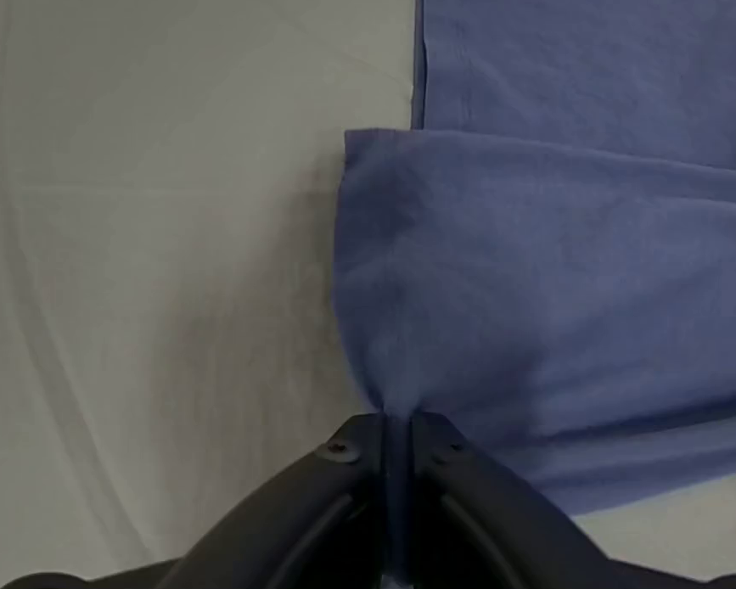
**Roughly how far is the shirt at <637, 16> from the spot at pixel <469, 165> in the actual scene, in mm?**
I'd say 167 mm.

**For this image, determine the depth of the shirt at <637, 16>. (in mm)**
Close to 215 mm.

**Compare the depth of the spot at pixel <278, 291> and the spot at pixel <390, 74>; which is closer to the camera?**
The spot at pixel <278, 291> is closer to the camera.

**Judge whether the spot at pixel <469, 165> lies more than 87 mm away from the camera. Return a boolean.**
True

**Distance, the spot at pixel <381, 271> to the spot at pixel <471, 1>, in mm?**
About 158 mm, straight-line.

